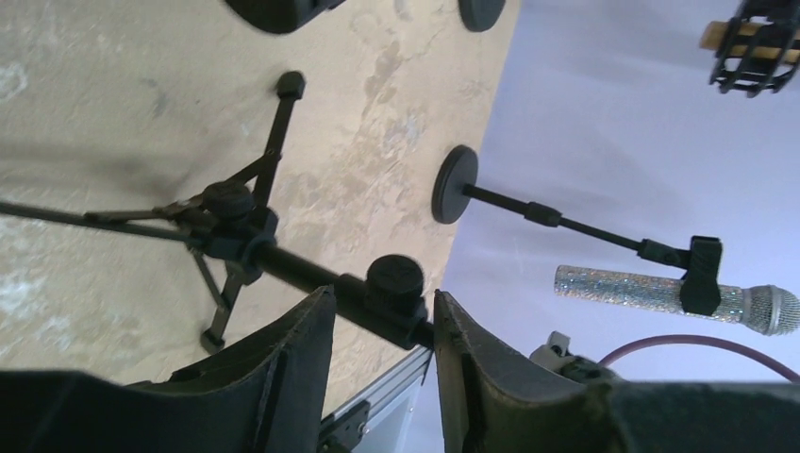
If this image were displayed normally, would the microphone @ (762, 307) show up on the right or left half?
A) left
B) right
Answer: B) right
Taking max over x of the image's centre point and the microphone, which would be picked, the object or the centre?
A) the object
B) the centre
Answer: A) the object
